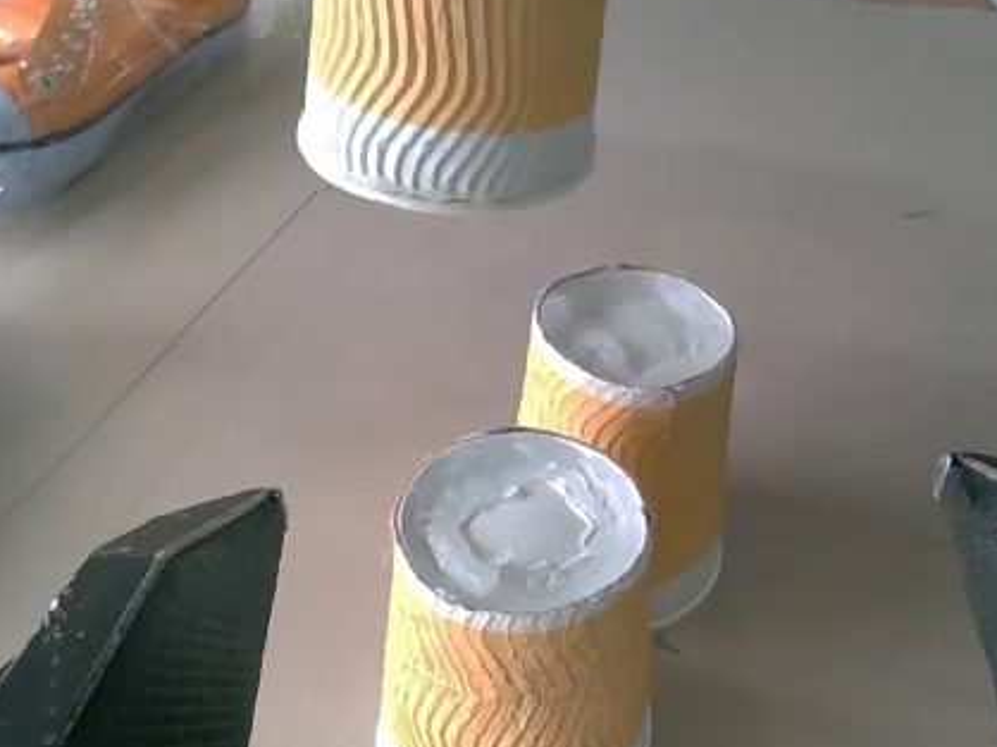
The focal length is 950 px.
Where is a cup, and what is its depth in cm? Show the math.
Location: (514, 721)
Endpoints: (387, 636), (649, 656)
Apparent size = √((649 - 387)² + (656 - 636)²) = 263 px
Actual size ≈ 5.8 cm
Depth = focal length × actual size / apparent size = 950 × 5.8 / 263 = 21.0 cm
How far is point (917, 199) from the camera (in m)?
0.44
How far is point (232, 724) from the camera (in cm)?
8.3
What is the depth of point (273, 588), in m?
0.10
